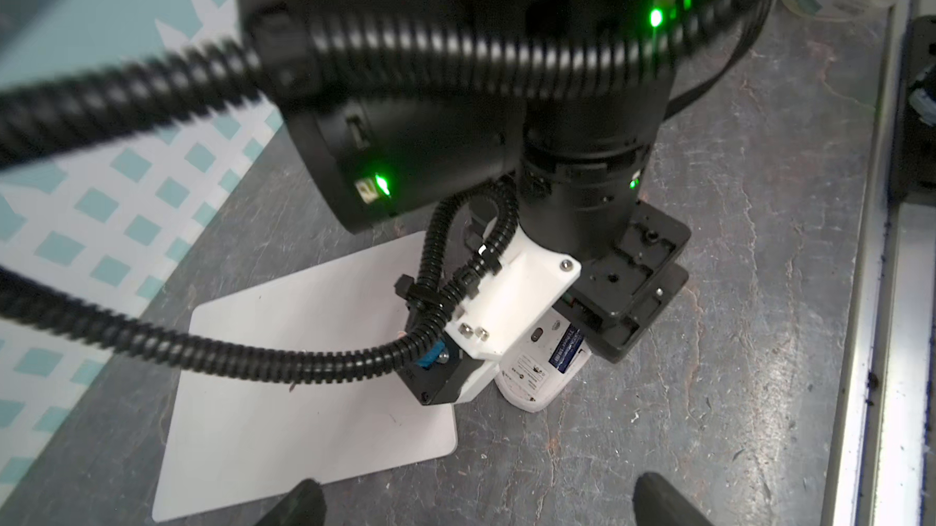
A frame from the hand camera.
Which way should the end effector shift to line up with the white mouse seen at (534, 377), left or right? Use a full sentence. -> For alignment with the white mouse seen at (534, 377), the direction of travel is right.
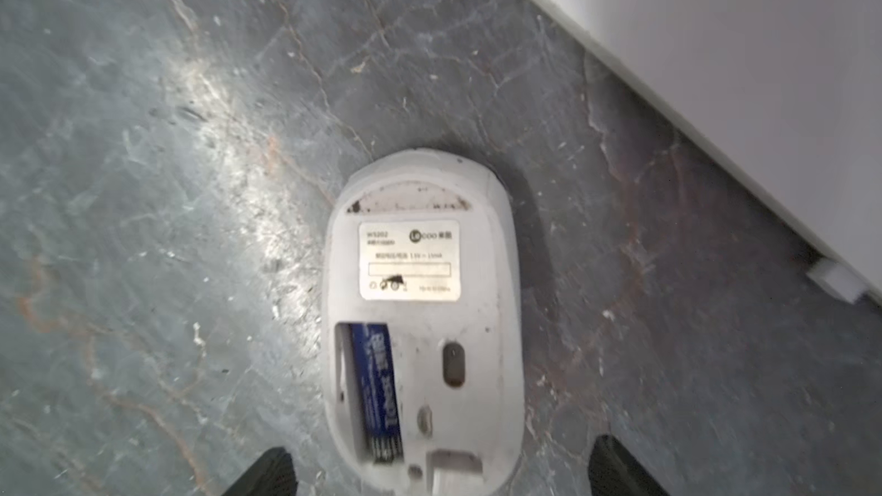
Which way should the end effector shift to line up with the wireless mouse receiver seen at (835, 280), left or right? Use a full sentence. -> For alignment with the wireless mouse receiver seen at (835, 280), the direction of travel is right.
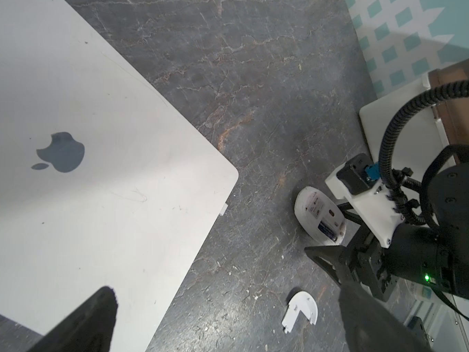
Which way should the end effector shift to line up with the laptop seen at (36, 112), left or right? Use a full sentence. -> For alignment with the laptop seen at (36, 112), the direction of travel is left.
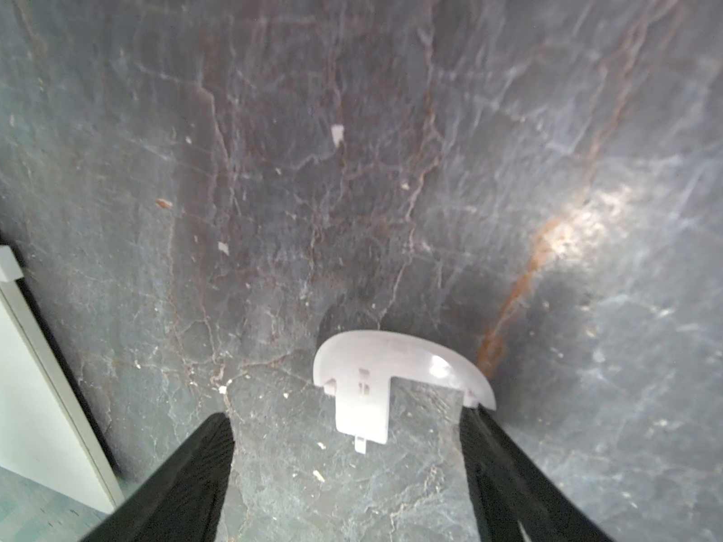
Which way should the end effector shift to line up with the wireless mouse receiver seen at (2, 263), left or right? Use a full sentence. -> For alignment with the wireless mouse receiver seen at (2, 263), the direction of travel is left.
